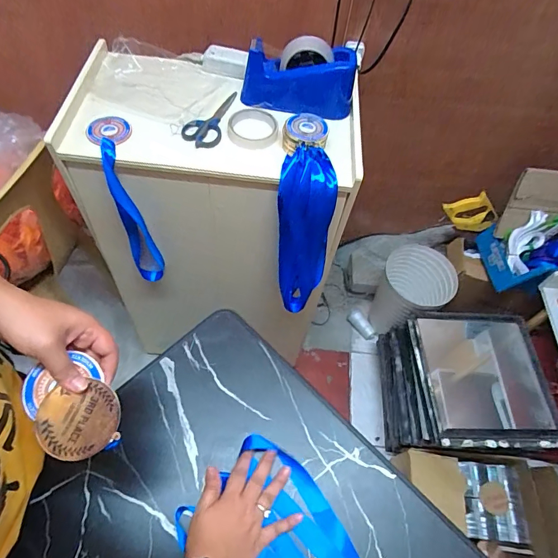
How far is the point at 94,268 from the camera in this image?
1135 millimetres

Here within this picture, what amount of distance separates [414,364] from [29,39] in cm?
138.7

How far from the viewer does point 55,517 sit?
521mm

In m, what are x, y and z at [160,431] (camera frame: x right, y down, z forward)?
(-0.170, 0.218, 0.582)

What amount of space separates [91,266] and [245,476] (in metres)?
0.813

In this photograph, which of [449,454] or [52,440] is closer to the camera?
[52,440]

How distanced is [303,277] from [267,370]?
0.277 m

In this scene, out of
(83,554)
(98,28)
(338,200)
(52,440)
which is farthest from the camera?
(98,28)

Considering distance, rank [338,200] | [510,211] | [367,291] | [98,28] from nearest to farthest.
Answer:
[338,200] → [98,28] → [510,211] → [367,291]

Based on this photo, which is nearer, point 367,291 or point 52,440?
point 52,440

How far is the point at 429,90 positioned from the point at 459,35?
5.26 inches

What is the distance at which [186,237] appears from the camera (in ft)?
2.907

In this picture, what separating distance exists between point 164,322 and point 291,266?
439mm

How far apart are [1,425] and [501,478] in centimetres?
118.3

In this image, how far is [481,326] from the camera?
123.0 cm

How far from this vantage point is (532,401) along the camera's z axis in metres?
1.139

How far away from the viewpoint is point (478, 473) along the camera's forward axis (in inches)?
44.49

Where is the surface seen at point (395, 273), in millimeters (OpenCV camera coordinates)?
(397, -20, 1395)

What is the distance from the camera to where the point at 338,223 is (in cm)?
76.7

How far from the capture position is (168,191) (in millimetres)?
794

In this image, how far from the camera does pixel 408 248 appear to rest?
1353 mm

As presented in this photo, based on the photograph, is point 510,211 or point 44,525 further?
point 510,211

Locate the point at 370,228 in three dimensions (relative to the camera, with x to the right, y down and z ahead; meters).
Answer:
(0.341, -0.192, 1.527)
